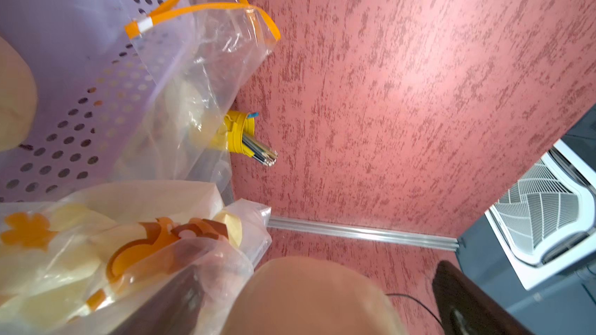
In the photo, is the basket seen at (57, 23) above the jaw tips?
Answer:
yep
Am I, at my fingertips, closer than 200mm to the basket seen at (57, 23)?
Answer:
nope
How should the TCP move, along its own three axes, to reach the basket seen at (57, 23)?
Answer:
left 254mm, up 80mm, forward 191mm
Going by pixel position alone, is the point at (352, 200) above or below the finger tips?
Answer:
above
